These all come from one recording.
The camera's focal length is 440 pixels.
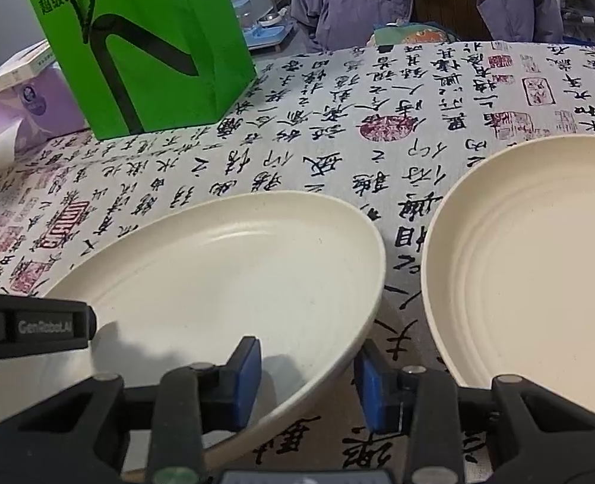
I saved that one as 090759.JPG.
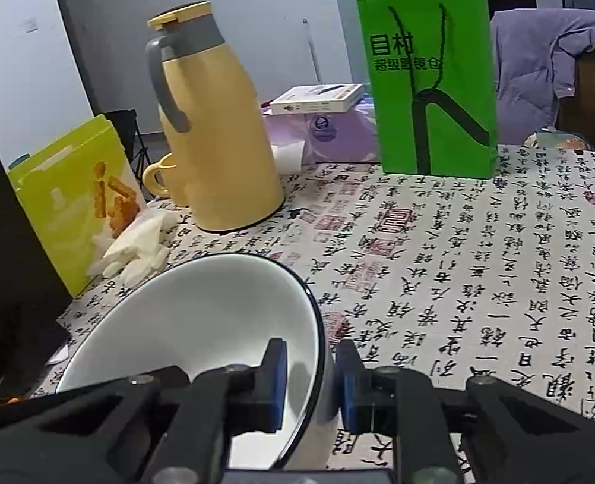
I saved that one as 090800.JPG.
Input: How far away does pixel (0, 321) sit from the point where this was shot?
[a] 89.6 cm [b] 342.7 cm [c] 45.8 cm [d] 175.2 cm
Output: [c]
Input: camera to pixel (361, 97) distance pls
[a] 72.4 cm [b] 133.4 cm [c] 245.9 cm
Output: [a]
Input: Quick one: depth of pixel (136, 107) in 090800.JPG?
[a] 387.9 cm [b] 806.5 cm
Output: [a]
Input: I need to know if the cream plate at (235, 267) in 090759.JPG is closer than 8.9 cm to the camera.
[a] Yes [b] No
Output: [b]
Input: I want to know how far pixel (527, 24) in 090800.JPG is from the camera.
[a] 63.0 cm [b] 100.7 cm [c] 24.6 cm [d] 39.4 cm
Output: [b]
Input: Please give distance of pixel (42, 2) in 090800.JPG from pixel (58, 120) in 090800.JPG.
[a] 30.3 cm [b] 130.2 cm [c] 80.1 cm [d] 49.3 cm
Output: [c]
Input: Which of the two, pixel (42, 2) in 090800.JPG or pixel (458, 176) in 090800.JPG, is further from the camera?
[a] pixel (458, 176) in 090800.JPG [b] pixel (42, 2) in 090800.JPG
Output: [b]
